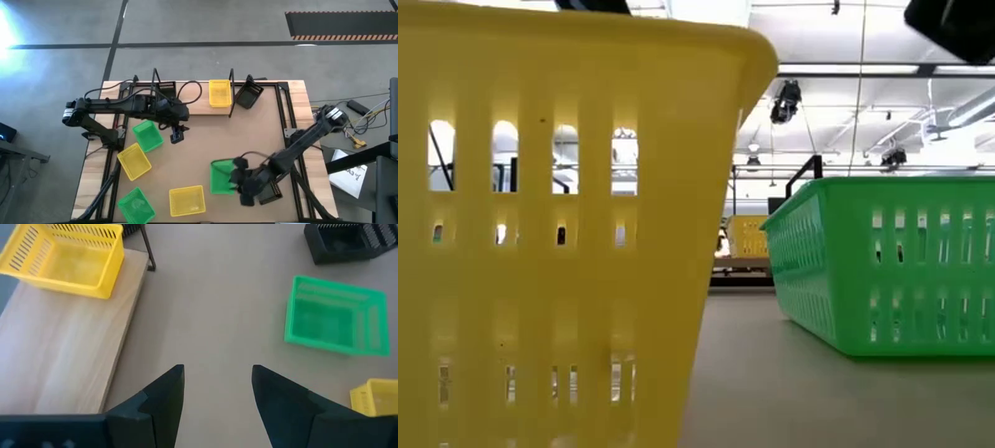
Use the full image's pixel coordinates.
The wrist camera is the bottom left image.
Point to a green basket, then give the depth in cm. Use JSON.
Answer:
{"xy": [336, 316], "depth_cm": 37.2}

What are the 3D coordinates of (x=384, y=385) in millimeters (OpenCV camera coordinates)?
(283, 73, 305)

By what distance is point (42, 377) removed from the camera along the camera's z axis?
0.292 metres

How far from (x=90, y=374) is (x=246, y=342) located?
25.4 centimetres

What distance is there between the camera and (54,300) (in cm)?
32.2

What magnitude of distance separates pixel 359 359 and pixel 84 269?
1.642 feet

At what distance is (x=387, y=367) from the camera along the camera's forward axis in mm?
348

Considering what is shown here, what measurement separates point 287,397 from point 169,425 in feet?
0.144

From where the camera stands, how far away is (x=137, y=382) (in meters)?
0.333

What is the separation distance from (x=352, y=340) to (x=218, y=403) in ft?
0.878

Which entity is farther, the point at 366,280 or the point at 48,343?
the point at 366,280

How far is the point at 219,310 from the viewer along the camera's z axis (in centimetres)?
37.1

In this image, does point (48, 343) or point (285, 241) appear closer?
point (48, 343)

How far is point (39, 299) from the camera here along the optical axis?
12.68 inches

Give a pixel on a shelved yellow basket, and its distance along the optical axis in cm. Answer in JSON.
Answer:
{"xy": [64, 256], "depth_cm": 34.0}

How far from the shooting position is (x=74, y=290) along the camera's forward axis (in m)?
0.294

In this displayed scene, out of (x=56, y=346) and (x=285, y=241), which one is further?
(x=285, y=241)

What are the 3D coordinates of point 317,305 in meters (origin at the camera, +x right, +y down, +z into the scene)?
(0.219, -0.062, 0.376)

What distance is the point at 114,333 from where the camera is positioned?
313 mm
